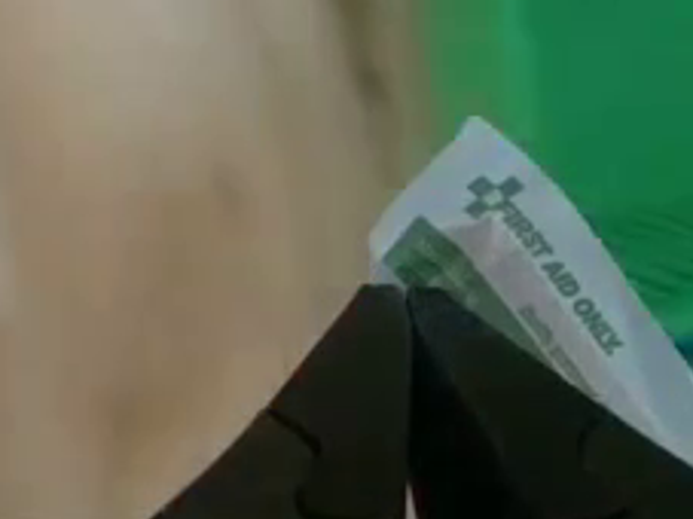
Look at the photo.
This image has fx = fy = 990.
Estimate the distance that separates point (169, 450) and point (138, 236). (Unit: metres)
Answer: ~0.045 metres.
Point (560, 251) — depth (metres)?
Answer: ~0.110 metres.
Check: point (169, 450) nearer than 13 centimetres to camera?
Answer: No.
